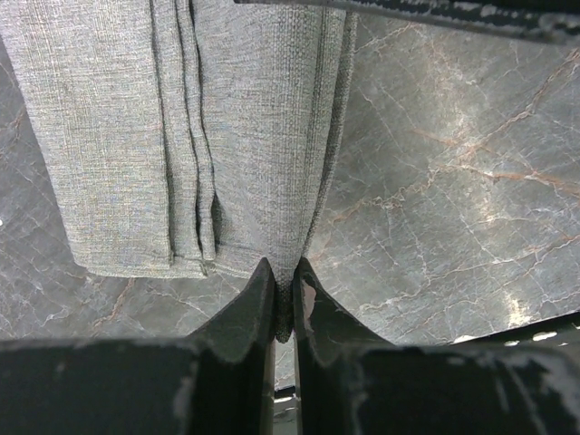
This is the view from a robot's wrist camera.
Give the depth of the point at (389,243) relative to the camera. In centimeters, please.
~19.3 centimeters.
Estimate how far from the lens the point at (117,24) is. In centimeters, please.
~16.0 centimeters.
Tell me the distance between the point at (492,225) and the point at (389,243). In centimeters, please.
~4.8 centimeters.
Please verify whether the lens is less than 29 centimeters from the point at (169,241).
Yes.
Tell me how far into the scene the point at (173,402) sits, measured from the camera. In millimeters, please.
~30 millimeters.
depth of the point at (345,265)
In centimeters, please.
~20.1 centimeters.
